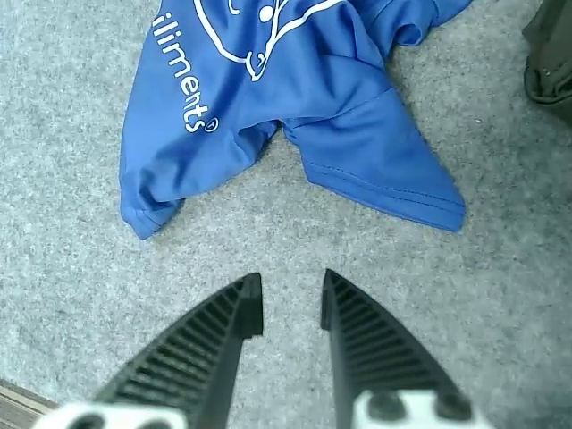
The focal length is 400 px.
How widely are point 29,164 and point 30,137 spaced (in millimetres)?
25

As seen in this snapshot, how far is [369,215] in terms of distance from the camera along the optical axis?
27.6 centimetres

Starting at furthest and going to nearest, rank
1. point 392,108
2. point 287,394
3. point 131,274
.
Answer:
point 131,274, point 287,394, point 392,108

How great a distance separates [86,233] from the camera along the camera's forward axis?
0.340 m

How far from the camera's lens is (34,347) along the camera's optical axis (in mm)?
352

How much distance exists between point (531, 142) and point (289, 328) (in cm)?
20.0

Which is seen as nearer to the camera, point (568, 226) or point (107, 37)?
point (568, 226)

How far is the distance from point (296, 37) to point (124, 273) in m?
0.225

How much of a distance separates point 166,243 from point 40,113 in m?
0.170

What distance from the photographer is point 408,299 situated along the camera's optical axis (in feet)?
0.878

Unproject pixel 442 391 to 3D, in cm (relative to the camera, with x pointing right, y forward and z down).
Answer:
(3.2, 8.1, 3.5)

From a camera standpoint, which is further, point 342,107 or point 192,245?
point 192,245

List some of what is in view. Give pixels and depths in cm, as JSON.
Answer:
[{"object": "crumpled blue shirt", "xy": [295, 88], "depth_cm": 23.4}]

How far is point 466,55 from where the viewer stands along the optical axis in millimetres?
262

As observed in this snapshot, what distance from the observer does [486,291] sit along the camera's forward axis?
256mm

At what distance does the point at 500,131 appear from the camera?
0.838ft

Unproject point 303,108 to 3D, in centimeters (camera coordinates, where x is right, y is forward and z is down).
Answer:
(1.1, 23.6, -6.3)

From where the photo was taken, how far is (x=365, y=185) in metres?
0.263
